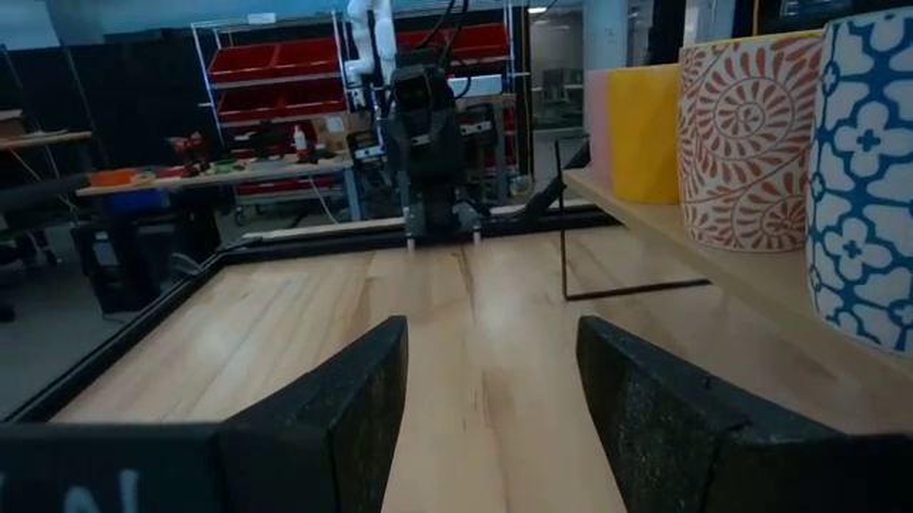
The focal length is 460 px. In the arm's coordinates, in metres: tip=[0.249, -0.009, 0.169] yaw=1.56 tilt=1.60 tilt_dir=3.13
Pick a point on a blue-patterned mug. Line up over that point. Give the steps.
Blue-patterned mug: at (860, 171)
Spot straight below the gripper: below the image
Offset right in the image ≈ 0.119 m
Offset up in the image ≈ 0.048 m
Image right, in the arm's axes = (cos(yaw), sin(yaw)) = (cos(1.56), sin(1.56)) = (0.011, 1.000)
Image up, in the arm's axes = (-sin(yaw), cos(yaw)) = (-1.000, 0.011)
Move = offset right × image right + offset up × image up = 0.119 × (0.011, 1.000) + 0.048 × (-1.000, 0.011) = (-0.047, 0.120) m
Target = tip + move = (0.249, -0.009) + (-0.047, 0.120) = (0.202, 0.111) m
Length of the move = √((-0.047)² + 0.120²) = 0.129 m
Already lined up (within 0.02 m)? 0.129 ≥ 0.02, so no
